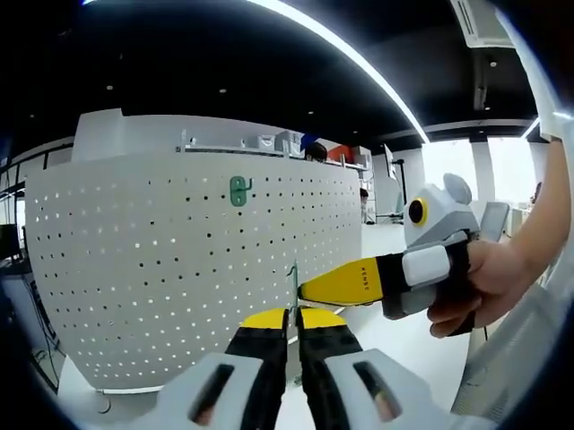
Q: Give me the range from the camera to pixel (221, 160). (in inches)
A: 10.0 in
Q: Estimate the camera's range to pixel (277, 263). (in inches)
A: 12.6 in
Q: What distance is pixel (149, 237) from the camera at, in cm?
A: 19.2 cm
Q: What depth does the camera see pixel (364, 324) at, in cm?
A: 37.4 cm
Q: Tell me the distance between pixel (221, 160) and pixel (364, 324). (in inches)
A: 17.7 in
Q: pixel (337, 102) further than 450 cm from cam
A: No
